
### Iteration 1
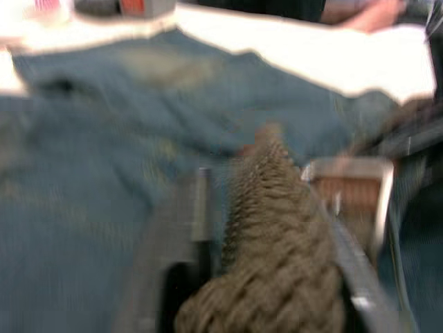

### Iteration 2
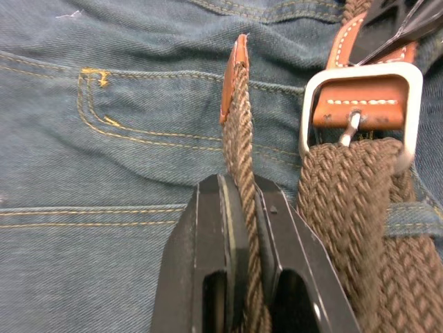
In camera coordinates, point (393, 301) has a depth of 6.8 cm.
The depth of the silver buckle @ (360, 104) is 9.1 cm.
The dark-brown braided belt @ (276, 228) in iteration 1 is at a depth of 6.4 cm.
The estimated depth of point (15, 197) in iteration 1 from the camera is 21.9 cm.
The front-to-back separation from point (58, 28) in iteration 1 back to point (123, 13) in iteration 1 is 8.5 cm.
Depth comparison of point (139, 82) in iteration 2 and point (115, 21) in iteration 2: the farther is point (115, 21) in iteration 2.
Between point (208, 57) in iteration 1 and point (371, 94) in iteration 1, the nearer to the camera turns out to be point (371, 94) in iteration 1.
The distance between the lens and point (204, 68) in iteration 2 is 12.7 cm.
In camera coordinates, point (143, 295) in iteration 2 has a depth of 9.5 cm.
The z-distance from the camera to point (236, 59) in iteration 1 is 43.6 cm.
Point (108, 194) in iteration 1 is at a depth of 22.3 cm.
